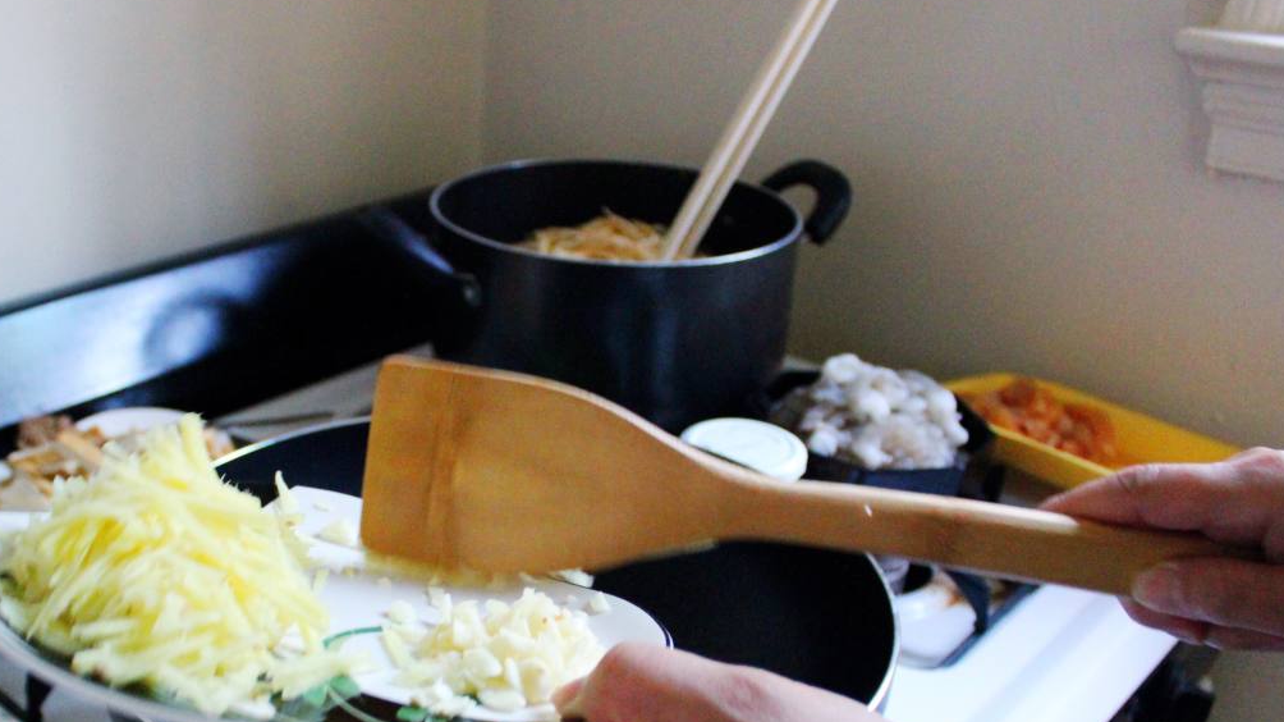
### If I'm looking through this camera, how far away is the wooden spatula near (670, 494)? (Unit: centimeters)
I'd say 55.2 cm.

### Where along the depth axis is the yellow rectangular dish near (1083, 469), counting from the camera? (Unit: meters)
Looks like 0.761 m.

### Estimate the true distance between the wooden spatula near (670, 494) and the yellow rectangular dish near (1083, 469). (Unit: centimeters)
Close to 29.8 cm.

